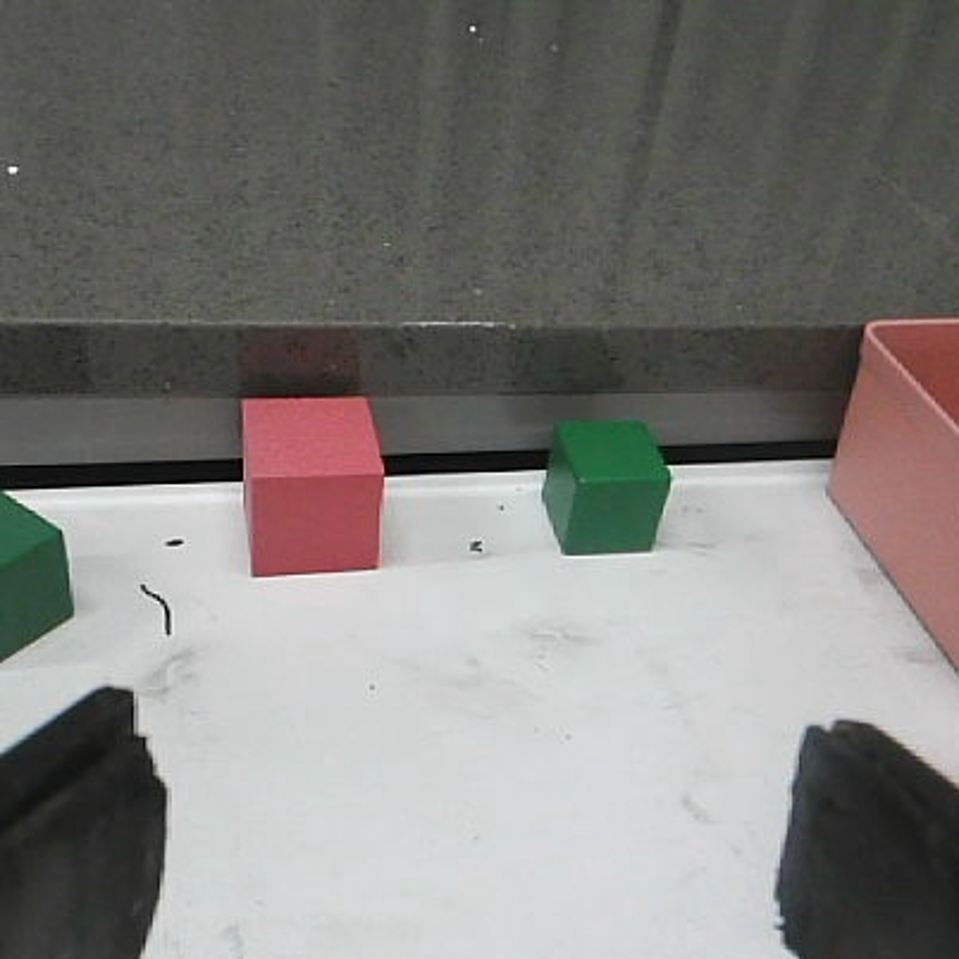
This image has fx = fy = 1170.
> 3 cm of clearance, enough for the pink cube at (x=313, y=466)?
nope
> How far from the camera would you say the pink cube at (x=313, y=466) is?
It's roughly 0.522 m from the lens.
